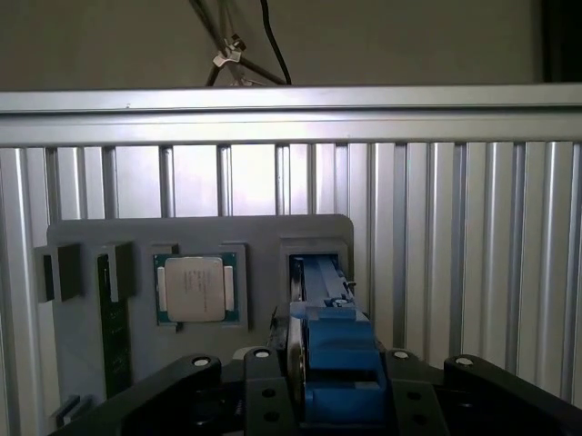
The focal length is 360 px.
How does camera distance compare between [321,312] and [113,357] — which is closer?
[321,312]

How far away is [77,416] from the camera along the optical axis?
0.763 ft

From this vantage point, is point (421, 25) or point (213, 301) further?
point (421, 25)

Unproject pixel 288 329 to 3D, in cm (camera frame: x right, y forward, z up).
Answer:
(-0.1, 12.0, -3.7)

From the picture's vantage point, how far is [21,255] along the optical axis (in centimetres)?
24.8

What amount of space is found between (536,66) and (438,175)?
1032 mm

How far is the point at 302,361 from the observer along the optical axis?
0.345 feet

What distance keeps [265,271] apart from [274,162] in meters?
0.073

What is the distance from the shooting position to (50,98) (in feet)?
0.781

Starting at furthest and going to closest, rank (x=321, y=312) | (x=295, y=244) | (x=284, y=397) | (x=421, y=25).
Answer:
1. (x=421, y=25)
2. (x=295, y=244)
3. (x=321, y=312)
4. (x=284, y=397)

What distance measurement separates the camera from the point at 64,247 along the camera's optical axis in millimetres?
223

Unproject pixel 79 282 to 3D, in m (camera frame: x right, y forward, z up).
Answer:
(-0.143, 0.236, -0.042)

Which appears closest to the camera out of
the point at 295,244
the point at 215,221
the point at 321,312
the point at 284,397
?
the point at 284,397

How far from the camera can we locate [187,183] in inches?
9.56

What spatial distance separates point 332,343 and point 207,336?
159 mm

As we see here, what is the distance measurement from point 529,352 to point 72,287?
12.43 inches

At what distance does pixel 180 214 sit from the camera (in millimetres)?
244

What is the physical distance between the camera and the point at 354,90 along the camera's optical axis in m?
0.236

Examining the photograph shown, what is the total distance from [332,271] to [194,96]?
0.495 ft

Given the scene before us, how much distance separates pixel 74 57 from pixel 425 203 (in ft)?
3.728

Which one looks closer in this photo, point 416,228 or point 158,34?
point 416,228

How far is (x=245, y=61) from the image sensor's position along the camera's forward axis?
0.717m

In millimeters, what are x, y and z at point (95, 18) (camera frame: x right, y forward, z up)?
(-555, 994, 569)
